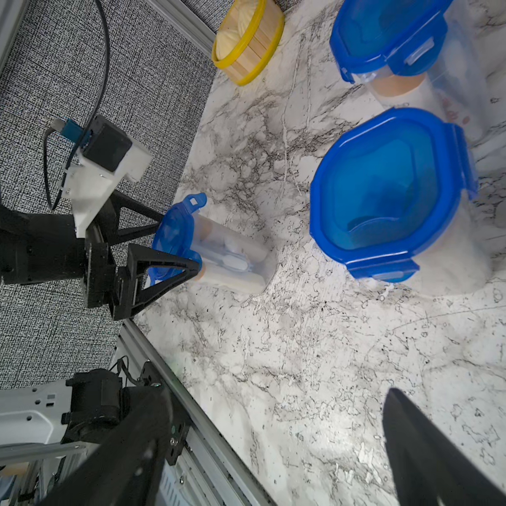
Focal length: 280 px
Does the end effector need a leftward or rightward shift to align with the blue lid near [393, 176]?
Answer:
right
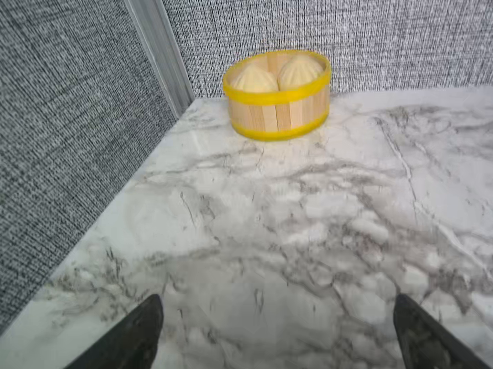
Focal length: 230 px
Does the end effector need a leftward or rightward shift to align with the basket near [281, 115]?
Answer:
right
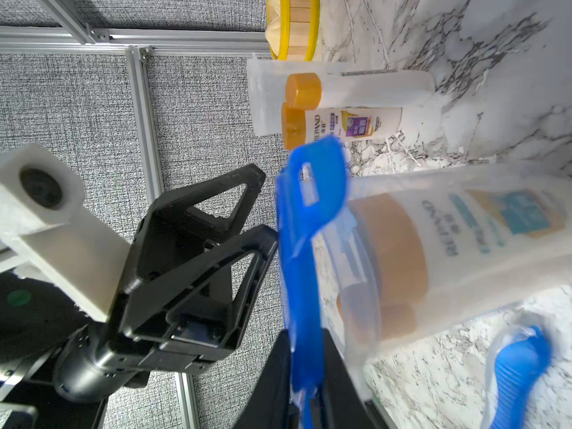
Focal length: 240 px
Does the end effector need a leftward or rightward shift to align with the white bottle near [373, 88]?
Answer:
right
